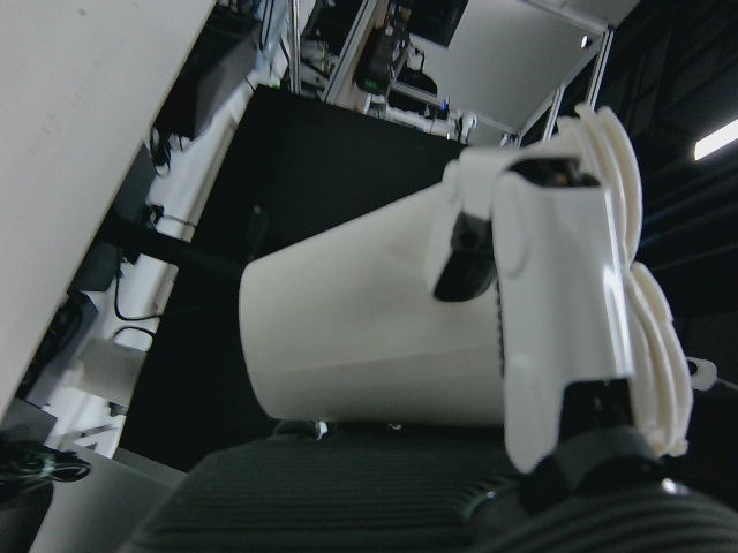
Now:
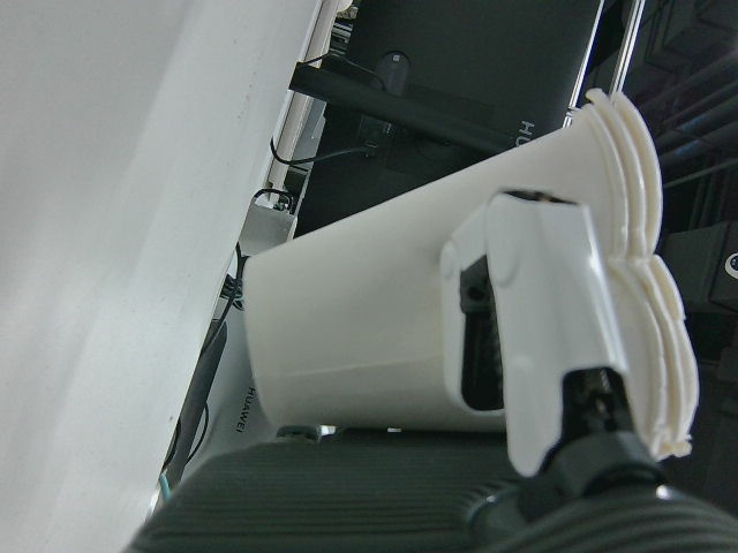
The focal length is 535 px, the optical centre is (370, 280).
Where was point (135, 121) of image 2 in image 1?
out of view
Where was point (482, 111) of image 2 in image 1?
hidden
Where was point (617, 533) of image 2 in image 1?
on the gripper
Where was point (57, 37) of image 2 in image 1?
out of view
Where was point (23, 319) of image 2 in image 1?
out of view
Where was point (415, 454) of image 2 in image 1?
on the gripper
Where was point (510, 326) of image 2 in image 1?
moved
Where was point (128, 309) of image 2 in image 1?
out of view
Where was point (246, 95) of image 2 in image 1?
out of view
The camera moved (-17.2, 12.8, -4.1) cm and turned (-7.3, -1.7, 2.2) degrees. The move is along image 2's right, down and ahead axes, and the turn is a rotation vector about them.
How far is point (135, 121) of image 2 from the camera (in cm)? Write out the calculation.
Match in image 1: out of view, so can't triangulate
Depth by eye ≈ 22.6 cm
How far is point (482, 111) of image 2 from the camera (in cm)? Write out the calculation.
Match in image 1: hidden, so can't triangulate
Depth by eye ≈ 72.7 cm
